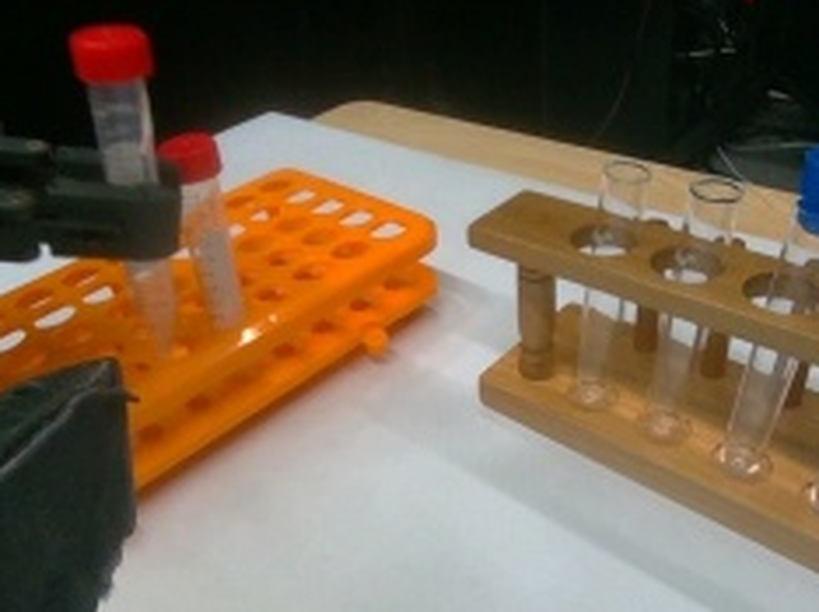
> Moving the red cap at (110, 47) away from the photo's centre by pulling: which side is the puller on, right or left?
left
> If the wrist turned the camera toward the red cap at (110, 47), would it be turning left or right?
left
